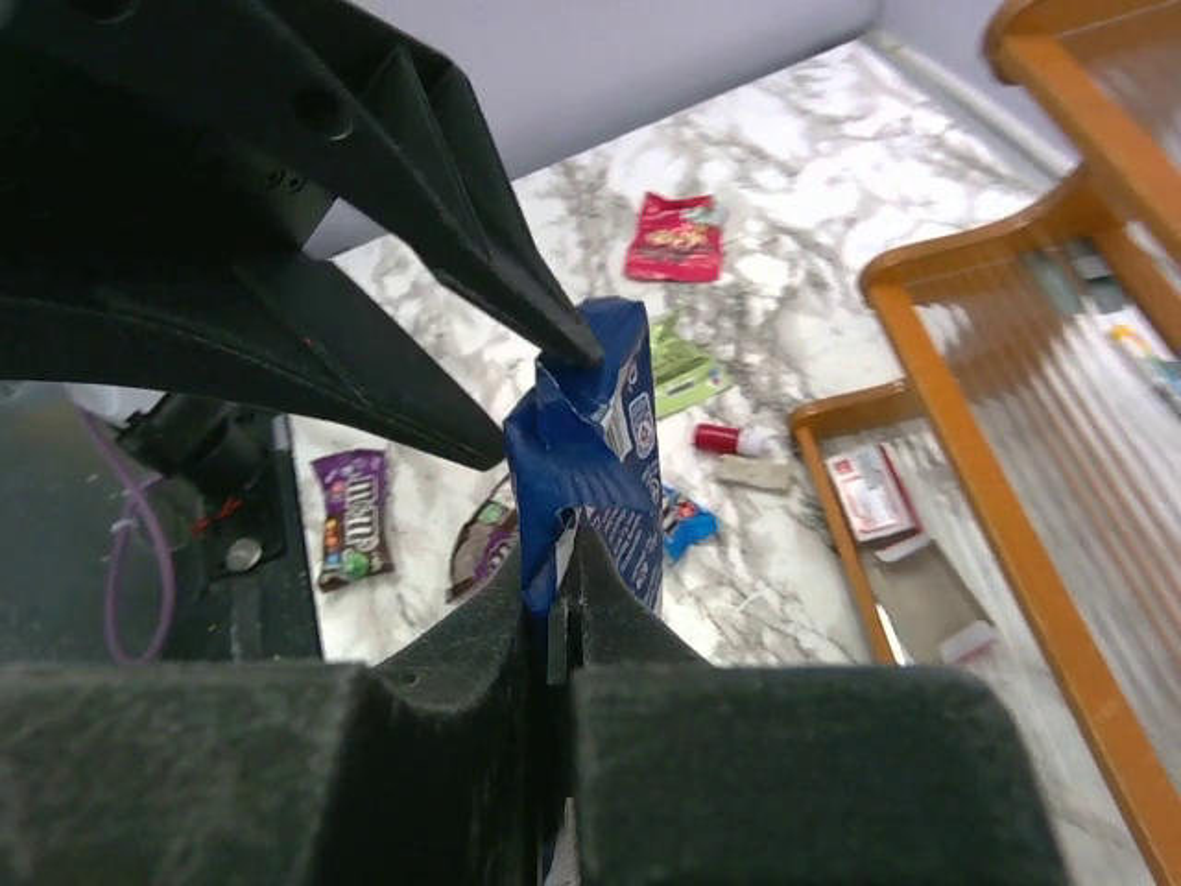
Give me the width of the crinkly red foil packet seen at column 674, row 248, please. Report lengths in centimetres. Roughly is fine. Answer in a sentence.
In reality, the crinkly red foil packet seen at column 674, row 248 is 8 centimetres wide.

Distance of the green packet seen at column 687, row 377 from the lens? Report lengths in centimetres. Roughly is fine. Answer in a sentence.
The green packet seen at column 687, row 377 is at a depth of 60 centimetres.

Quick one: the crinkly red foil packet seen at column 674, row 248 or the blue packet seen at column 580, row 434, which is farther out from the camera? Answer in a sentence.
Between the blue packet seen at column 580, row 434 and the crinkly red foil packet seen at column 674, row 248, the greater distance from the camera belongs to the crinkly red foil packet.

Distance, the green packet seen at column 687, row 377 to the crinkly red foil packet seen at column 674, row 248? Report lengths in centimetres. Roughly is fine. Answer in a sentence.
The segment joining the green packet seen at column 687, row 377 and the crinkly red foil packet seen at column 674, row 248 has a length of 15 centimetres.

